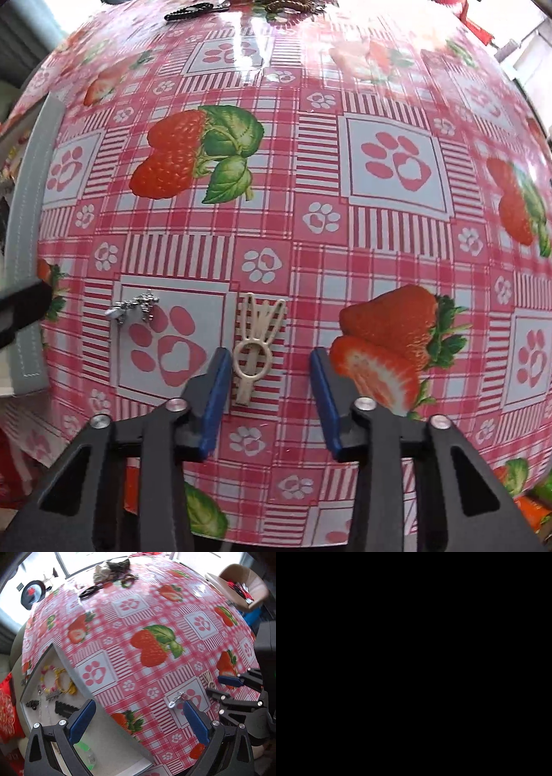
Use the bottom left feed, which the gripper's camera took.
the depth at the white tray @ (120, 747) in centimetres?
Looking through the camera, the white tray @ (120, 747) is about 14.5 centimetres away.
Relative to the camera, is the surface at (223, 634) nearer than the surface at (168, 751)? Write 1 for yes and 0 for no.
0
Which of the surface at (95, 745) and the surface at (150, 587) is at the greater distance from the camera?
Out of the surface at (95, 745) and the surface at (150, 587), the one further from the camera is the surface at (150, 587).
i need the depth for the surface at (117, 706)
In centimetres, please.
The surface at (117, 706) appears at a camera distance of 16.6 centimetres.
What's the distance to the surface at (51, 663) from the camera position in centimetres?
Judging by eye, the surface at (51, 663) is 18.2 centimetres from the camera.
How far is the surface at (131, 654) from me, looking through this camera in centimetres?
In this image, the depth of the surface at (131, 654) is roughly 18.7 centimetres.
